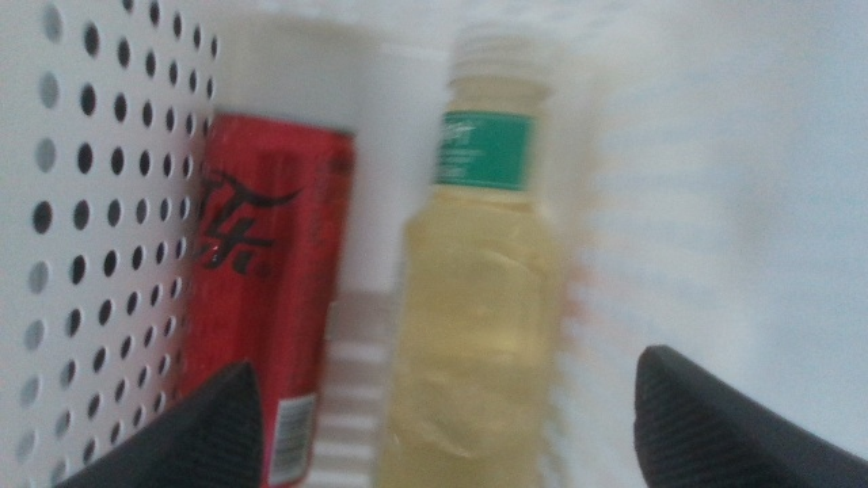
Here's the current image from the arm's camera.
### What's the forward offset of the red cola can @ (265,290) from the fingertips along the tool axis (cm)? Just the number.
10.9

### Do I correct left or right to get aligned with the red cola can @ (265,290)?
left

